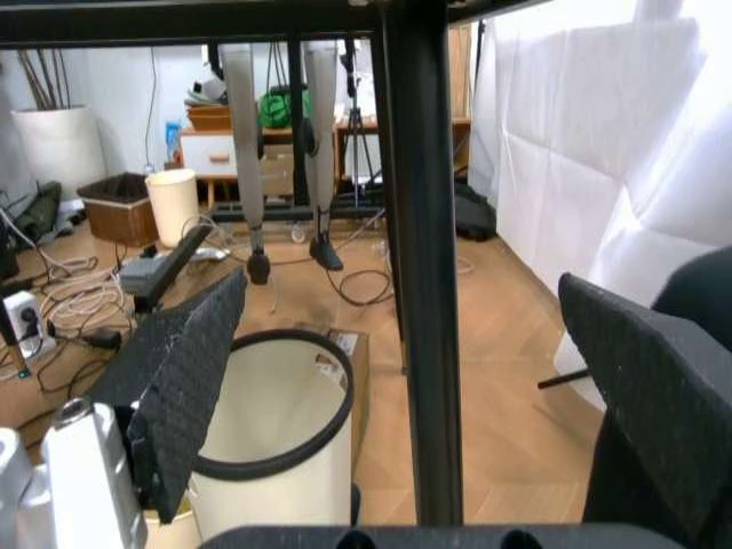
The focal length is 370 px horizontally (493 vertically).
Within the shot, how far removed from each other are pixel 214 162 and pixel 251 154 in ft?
4.390

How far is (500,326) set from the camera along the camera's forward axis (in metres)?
1.338

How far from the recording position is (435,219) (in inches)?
10.80

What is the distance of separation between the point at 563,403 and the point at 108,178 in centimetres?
248.5

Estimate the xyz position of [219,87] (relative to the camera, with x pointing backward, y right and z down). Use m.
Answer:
(-2.207, -0.865, -0.839)

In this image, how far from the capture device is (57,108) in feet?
7.655

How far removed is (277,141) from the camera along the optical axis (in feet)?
7.382

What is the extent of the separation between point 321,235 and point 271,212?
72.4 cm

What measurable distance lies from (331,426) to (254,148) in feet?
2.917

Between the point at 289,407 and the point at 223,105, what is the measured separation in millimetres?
2008

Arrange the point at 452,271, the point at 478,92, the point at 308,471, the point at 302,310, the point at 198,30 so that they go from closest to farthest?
1. the point at 198,30
2. the point at 452,271
3. the point at 308,471
4. the point at 302,310
5. the point at 478,92

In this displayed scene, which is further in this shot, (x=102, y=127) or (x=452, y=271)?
(x=102, y=127)

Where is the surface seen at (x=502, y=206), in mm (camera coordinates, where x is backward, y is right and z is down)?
(-1768, 677, -241)

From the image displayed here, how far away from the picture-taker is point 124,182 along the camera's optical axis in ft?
7.251

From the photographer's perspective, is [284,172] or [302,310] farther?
[284,172]

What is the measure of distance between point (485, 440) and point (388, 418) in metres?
0.262

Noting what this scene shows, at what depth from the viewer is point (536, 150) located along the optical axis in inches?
56.43

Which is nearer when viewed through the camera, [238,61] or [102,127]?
[238,61]

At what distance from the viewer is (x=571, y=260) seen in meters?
1.258

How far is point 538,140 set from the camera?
1421 millimetres

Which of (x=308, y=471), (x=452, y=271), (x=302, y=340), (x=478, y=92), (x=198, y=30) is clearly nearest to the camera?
(x=198, y=30)

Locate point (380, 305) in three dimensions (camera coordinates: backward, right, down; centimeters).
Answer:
(-150.0, 7.3, 10.0)

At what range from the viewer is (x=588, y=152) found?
3.732 ft
